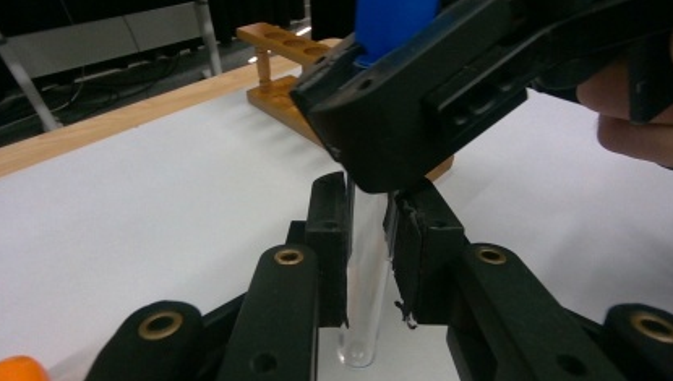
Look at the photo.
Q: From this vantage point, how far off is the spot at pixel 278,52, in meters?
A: 0.338
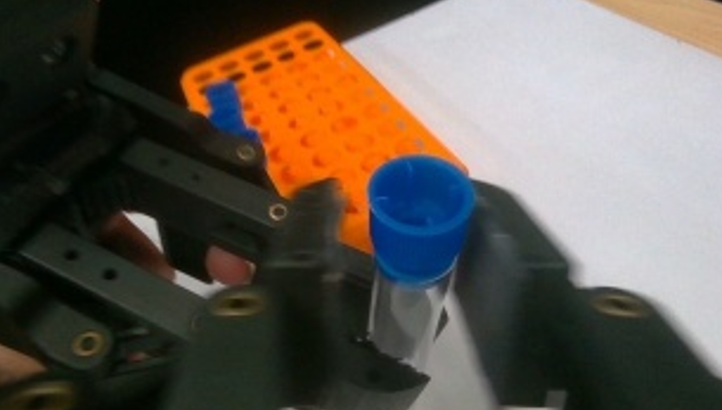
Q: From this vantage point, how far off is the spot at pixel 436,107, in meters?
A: 0.403
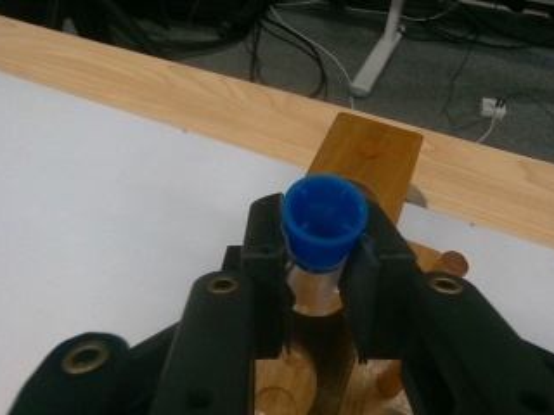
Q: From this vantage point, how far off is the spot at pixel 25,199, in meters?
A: 0.236
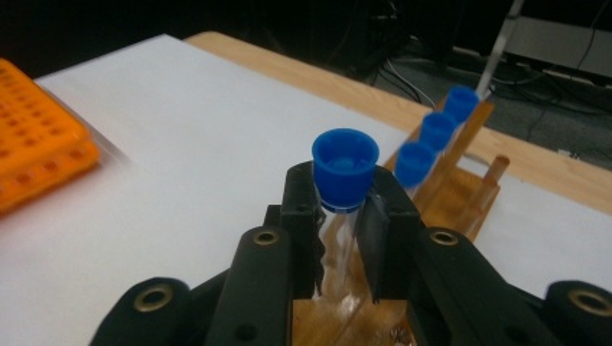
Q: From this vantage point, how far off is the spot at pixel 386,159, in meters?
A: 0.324
